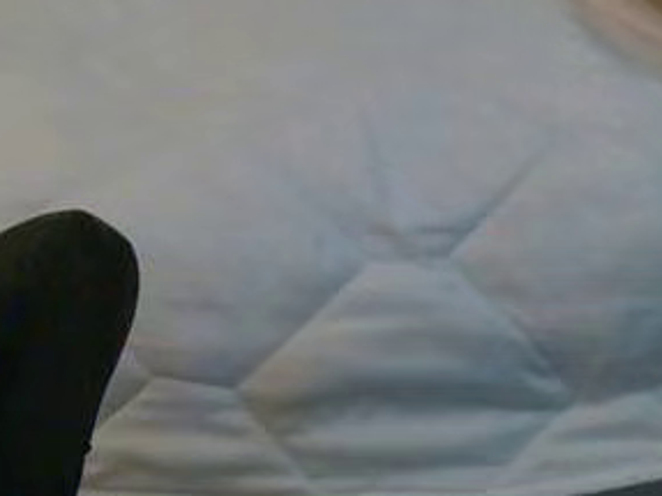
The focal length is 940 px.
Question: What distance separates the spot at (347, 481) from the camera? [m] Just the number.
Answer: 0.427

Question: Can you see whether the spot at (591, 439) or the spot at (12, 56) is farther from the camera?
Answer: spot at (12, 56)

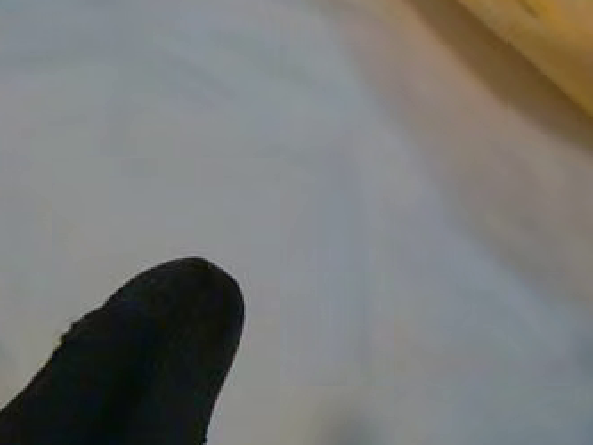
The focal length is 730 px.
Question: What distance separates the spot at (408, 2) from the camera? [m] Just the number.
Answer: 0.338

Question: Can you see whether the spot at (132, 307) or the spot at (508, 200) is farther from the camera?
Answer: spot at (508, 200)

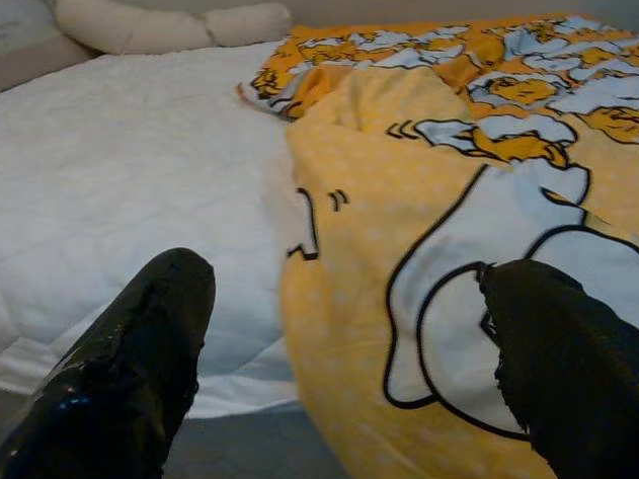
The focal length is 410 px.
Question: What distance separates the spot at (27, 227) from the camera? [m] Just the number.
Answer: 0.513

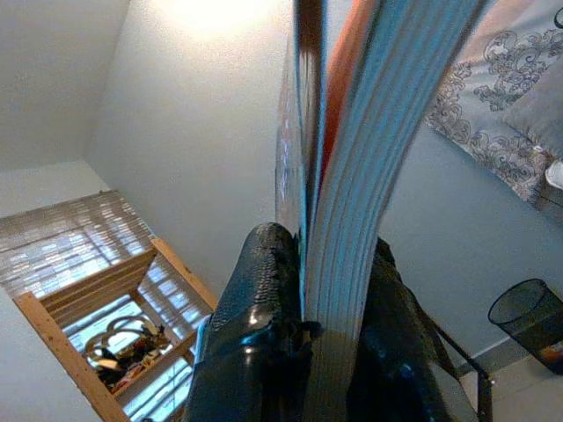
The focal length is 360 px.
Question: What distance separates the spot at (531, 38) from the camera? [m] Just the number.
Answer: 1.118

